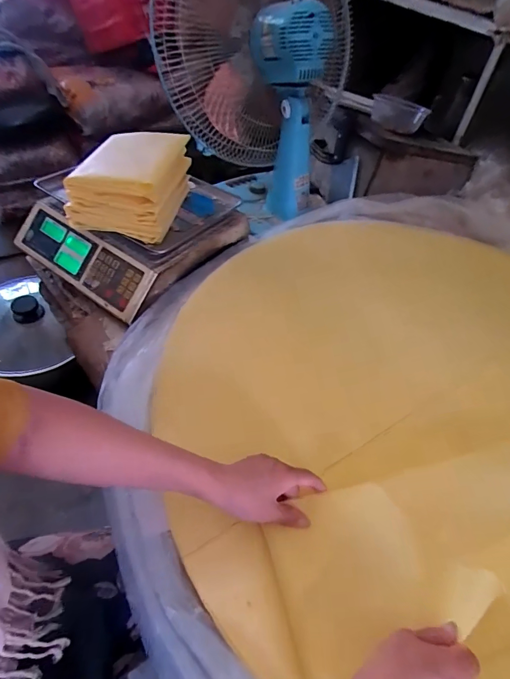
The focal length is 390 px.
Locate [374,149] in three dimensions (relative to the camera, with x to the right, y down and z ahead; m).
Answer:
(0.255, -0.407, 0.824)

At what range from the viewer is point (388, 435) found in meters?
0.539

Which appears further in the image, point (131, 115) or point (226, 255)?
point (131, 115)

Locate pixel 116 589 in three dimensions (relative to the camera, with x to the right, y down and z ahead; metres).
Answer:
(-0.158, 0.285, 0.439)

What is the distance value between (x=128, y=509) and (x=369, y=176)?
80.5 centimetres

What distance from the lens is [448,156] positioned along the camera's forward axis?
0.854 meters

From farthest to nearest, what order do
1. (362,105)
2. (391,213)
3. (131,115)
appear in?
(131,115)
(362,105)
(391,213)

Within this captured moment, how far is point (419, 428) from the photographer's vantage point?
1.805ft

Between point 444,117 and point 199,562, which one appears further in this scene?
point 444,117

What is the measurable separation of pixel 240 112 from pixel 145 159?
0.236m

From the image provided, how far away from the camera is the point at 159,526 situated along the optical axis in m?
0.462

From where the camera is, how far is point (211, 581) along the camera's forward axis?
1.371 ft

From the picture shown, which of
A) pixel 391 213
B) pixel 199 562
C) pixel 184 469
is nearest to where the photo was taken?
pixel 184 469

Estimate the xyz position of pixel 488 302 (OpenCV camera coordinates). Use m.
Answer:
(0.431, -0.069, 0.713)

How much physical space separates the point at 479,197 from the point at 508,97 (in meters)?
0.274

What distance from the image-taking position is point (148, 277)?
626 mm

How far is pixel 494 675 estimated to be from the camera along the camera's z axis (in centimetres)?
37.1

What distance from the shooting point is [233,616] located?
399mm

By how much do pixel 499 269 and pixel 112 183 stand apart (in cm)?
70.7

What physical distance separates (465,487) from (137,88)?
5.421 ft

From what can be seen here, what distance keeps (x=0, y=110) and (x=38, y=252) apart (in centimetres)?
89.2

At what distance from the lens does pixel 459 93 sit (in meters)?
1.049

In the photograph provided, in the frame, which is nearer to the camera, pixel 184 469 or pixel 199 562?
pixel 184 469
